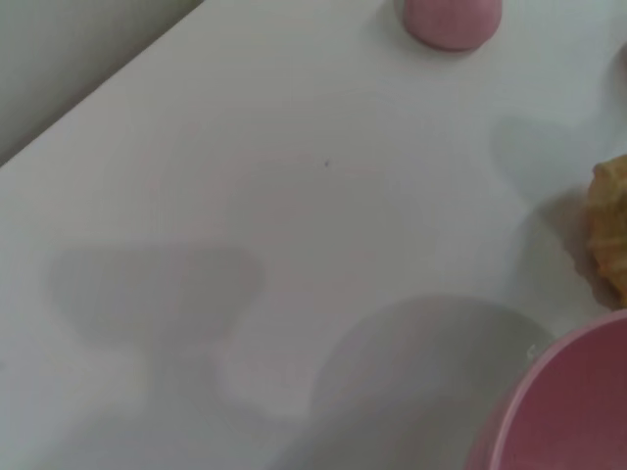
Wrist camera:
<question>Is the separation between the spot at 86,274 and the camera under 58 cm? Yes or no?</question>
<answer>yes</answer>
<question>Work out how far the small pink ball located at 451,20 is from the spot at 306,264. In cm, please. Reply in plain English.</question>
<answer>It comes to 17.5 cm.</answer>
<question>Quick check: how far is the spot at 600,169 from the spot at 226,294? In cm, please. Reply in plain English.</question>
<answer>The distance is about 21.0 cm.</answer>
